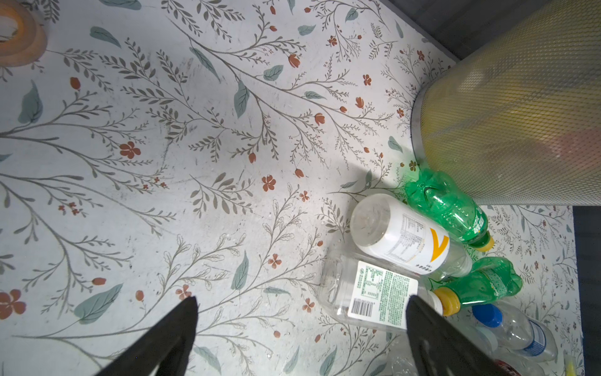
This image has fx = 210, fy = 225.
Sweeping a vertical line from the image's left edge toward its right, would it reach the green-printed label near (374, 293) before the blue cap near (488, 315)?
yes
As a shutter curtain closes across the frame starting from the left, which is hidden last, the green-printed label near (374, 293) or the blue cap near (488, 315)?
the blue cap
